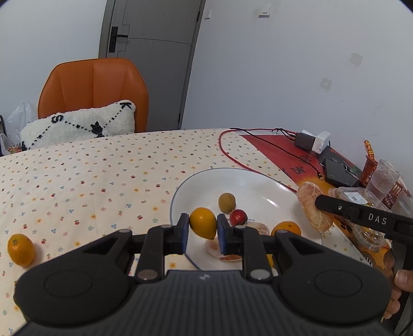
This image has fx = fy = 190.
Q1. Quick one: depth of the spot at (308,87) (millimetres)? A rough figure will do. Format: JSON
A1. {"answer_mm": 773}

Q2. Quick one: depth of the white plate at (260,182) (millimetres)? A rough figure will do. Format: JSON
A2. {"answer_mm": 308}

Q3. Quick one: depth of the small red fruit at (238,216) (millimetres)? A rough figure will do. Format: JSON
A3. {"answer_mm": 244}

